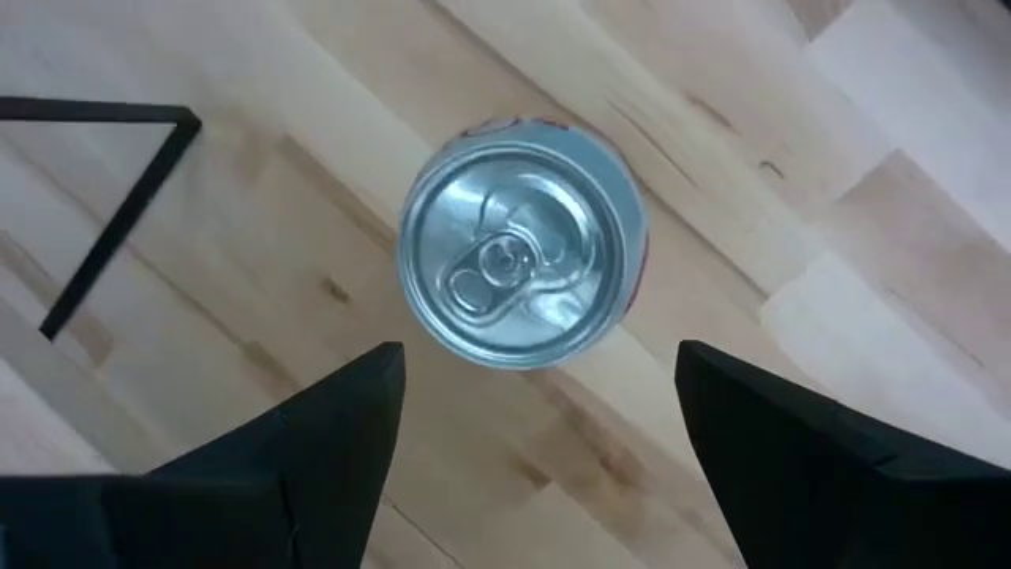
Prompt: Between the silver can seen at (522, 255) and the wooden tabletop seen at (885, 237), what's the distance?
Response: roughly 181 millimetres

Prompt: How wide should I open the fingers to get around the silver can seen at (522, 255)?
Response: roughly 59 millimetres

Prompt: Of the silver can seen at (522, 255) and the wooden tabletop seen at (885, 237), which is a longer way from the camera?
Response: the wooden tabletop

